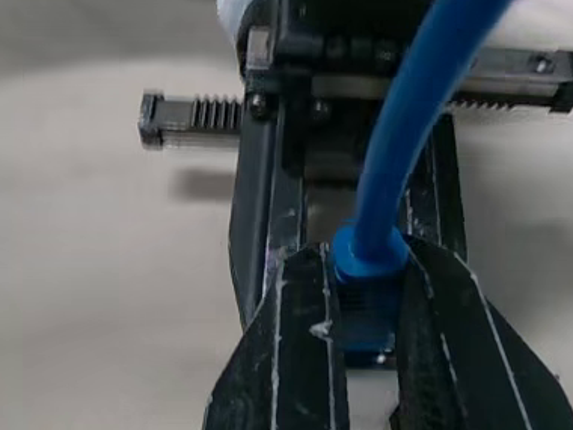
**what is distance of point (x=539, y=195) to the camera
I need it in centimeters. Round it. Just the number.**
16

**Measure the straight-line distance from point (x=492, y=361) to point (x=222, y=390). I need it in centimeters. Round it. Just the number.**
3

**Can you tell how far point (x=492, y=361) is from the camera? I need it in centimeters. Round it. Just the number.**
7

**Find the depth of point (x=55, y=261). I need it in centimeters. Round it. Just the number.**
14

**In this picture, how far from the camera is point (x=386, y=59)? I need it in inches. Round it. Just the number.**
4

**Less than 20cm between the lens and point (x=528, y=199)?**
Yep.

